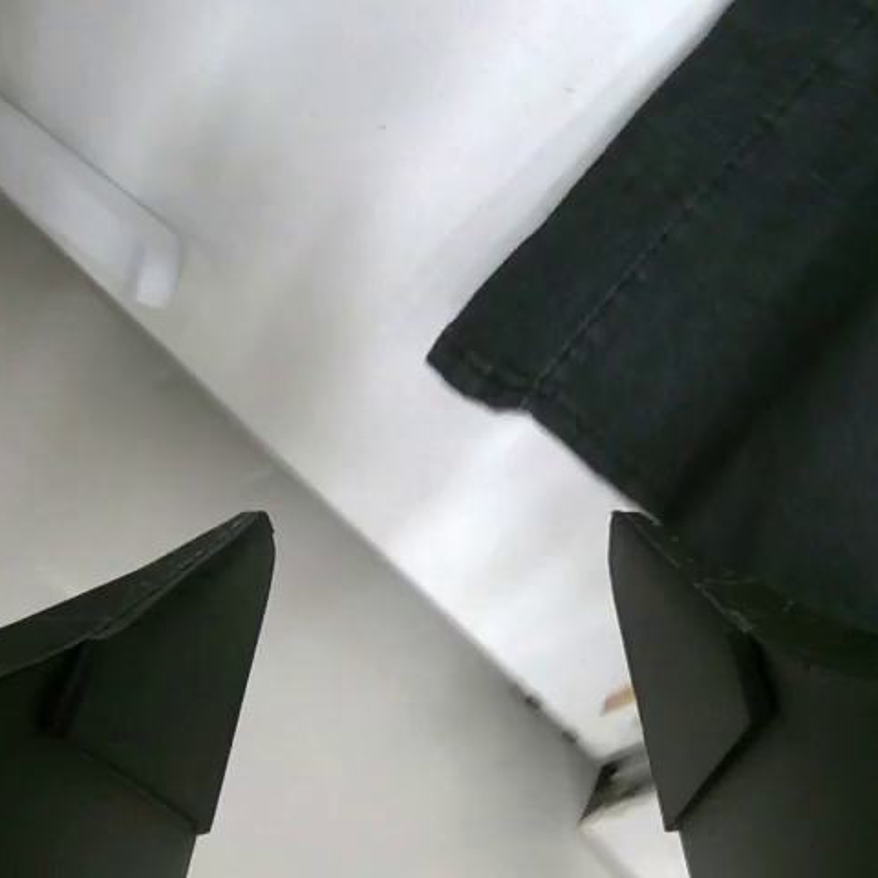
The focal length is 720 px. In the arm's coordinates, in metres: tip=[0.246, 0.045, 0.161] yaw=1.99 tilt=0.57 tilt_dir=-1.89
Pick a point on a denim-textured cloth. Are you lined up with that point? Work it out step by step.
Denim-textured cloth: pixel (774, 319)
Going straight down, the gripper lands at: (608, 324)
Error right in the picture ≈ 0.054 m
Error up in the picture ≈ 0.010 m
Picture right, in the arm's axes = (cos(yaw), sin(yaw)) = (cos(1.99), sin(1.99)) = (-0.407, 0.913)
Picture up, in the arm's axes = (-sin(yaw), cos(yaw)) = (-0.913, -0.407)
Move = error right × picture right + error up × picture up = 0.054 × (-0.407, 0.913) + 0.010 × (-0.913, -0.407) = (-0.031, 0.045) m
Goal = tip + move = (0.246, 0.045) + (-0.031, 0.045) = (0.215, 0.090) m
Distance to move = √((-0.031)² + 0.045²) = 0.055 m
Lined up (within 0.02 m)? 0.055 ≥ 0.02, so no
